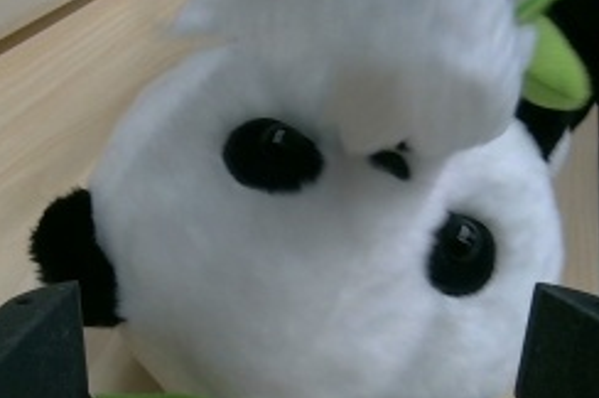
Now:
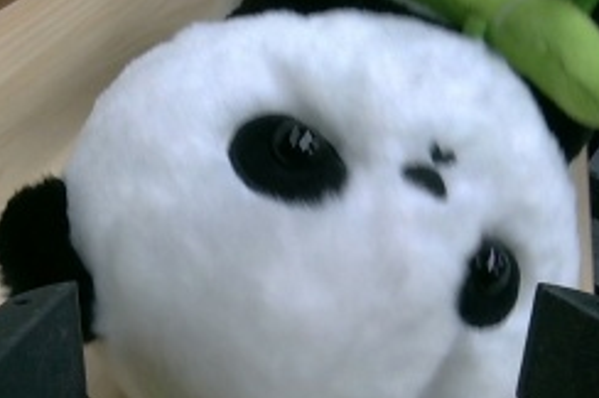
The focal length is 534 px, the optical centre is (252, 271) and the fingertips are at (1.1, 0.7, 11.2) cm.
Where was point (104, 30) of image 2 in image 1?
[138, 49]
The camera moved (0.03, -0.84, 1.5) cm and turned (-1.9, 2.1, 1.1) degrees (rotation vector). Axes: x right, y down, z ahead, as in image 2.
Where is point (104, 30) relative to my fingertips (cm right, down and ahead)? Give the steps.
Same point in image 1: (138, 49)
Lens distortion: small
With the camera's turn undone = (138, 49) rotated by (1.9, -2.1, -1.1) degrees = (111, 28)
Disparity in x = 111 - 104 = 7 px, too small to triangulate
Depth ≈ 28.0 cm
Right of the camera ≈ -7.8 cm
Down from the camera ≈ -12.8 cm
Offset = (right, down, depth) - fingertips = (-7.8, -12.8, 28.0) - (1.1, 0.7, 11.2) = (-8.9, -13.5, 16.8) cm
Between the fingers? no
